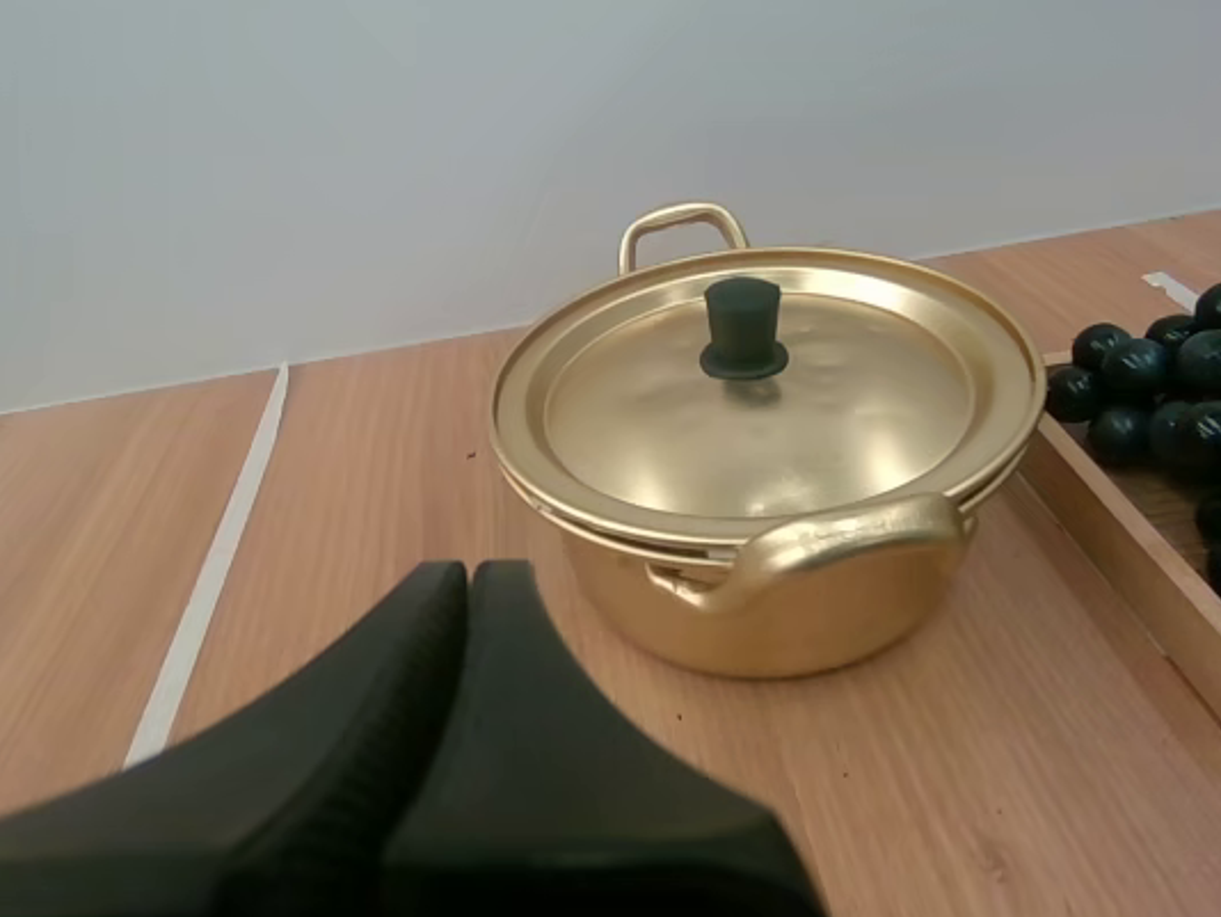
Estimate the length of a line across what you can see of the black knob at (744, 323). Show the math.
Physical size ~ 3.2 cm
Edge pixels: (744, 277), (744, 380)
Size in pixels = 380 - 277 = 103 px
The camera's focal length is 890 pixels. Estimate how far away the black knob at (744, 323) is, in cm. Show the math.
Depth = focal length * physical size / size in pixels = 890 * 3.2 / 103 = 27.7 cm
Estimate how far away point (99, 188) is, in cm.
43.9
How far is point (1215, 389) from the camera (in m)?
0.28
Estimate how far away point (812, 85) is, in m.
0.44
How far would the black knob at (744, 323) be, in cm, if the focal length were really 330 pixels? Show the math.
Depth = focal length * physical size / size in pixels = 330 * 3.2 / 103 = 10.3 cm
